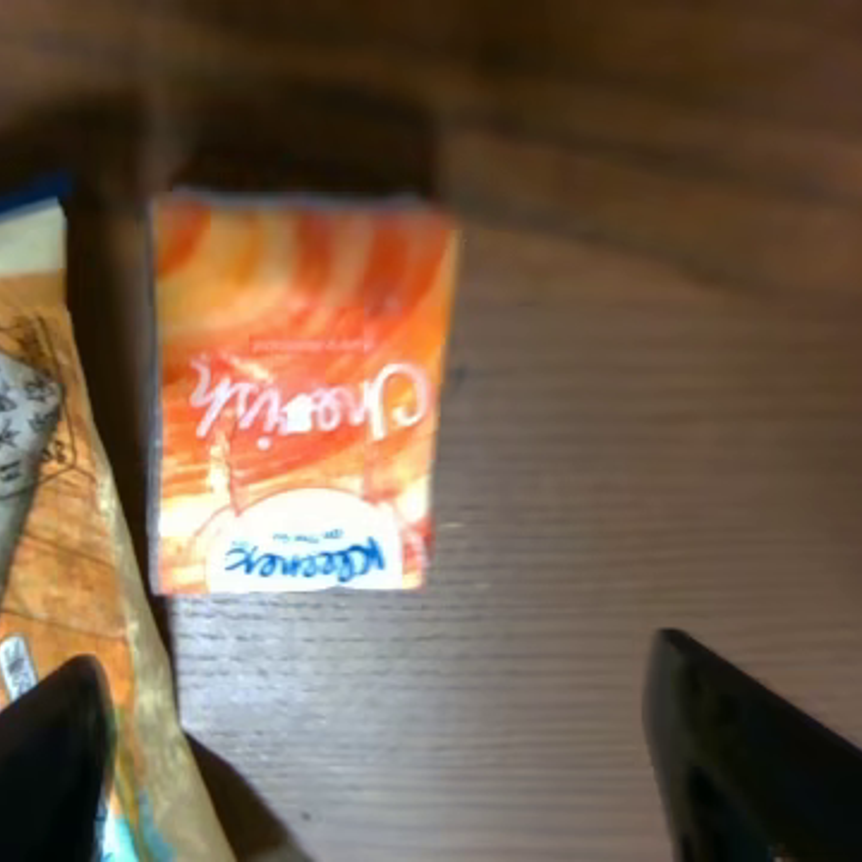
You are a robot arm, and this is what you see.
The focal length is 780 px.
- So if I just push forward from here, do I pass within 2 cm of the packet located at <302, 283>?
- nope
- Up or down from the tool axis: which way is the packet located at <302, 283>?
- up
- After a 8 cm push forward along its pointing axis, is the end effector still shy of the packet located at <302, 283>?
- nope
